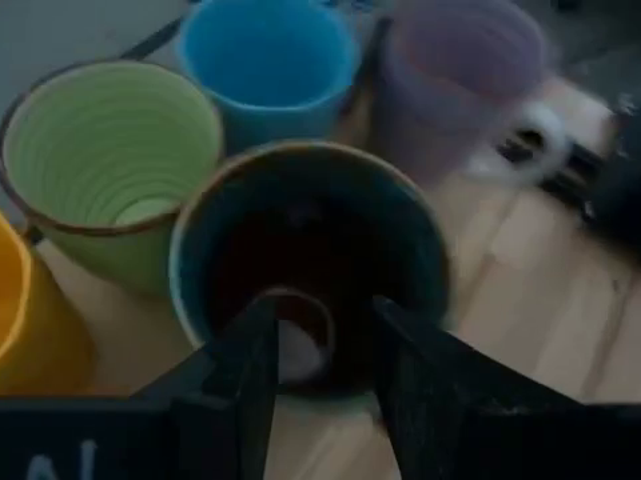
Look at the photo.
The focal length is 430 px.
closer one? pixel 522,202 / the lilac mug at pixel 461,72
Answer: Closer: the lilac mug at pixel 461,72
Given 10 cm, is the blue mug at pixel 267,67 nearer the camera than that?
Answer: nope
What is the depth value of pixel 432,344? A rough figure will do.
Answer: Around 8 cm.
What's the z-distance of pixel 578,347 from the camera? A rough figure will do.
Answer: Looks like 43 cm.
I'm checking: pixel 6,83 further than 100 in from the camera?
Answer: nope
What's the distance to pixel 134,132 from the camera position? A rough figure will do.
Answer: Close to 20 cm.
